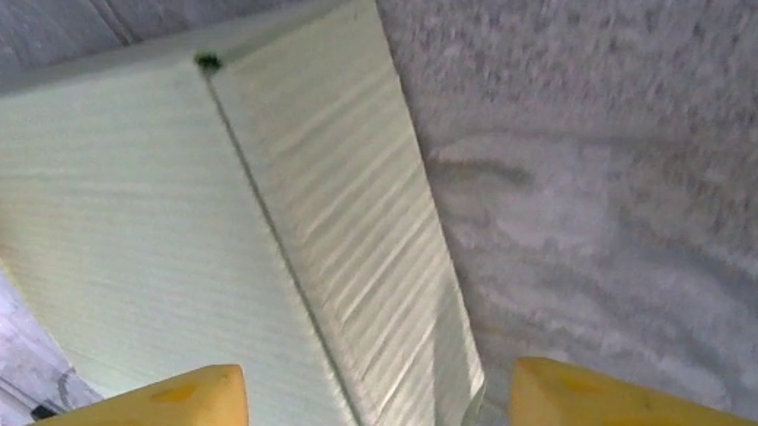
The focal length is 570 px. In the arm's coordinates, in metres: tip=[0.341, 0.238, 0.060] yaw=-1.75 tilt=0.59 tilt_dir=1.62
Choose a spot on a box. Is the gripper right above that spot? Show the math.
Box: at (205, 196)
Going straight down, the gripper lands at: (487, 240)
Offset right in the image ≈ -0.034 m
Offset up in the image ≈ 0.025 m
Image right, in the arm's axes = (cos(yaw), sin(yaw)) = (cos(-1.75), sin(-1.75)) = (-0.178, -0.984)
Image up, in the arm's axes = (-sin(yaw), cos(yaw)) = (0.984, -0.178)
Move = offset right × image right + offset up × image up = -0.034 × (-0.178, -0.984) + 0.025 × (0.984, -0.178) = (0.031, 0.029) m
New position = tip + move = (0.341, 0.238) + (0.031, 0.029) = (0.372, 0.267) m
Distance to move = √(0.031² + 0.029²) = 0.042 m
Lined up (within 0.02 m)? 0.042 ≥ 0.02, so no
